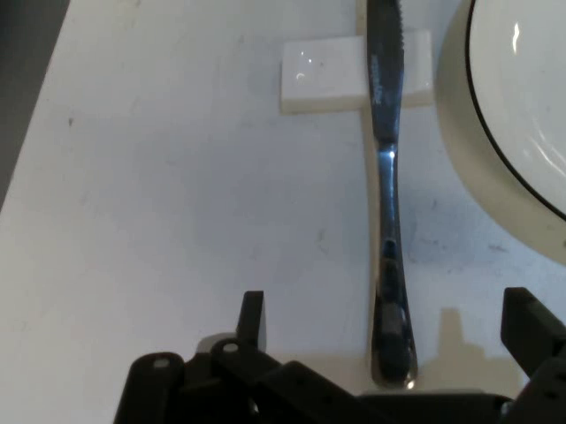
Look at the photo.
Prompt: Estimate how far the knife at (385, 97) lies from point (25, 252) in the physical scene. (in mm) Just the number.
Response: 215

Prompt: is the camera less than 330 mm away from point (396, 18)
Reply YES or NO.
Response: YES

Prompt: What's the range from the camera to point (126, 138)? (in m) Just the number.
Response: 0.305

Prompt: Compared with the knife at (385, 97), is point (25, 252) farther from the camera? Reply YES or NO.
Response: YES

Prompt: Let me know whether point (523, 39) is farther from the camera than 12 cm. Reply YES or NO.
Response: YES

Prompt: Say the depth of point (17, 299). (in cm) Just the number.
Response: 30.1

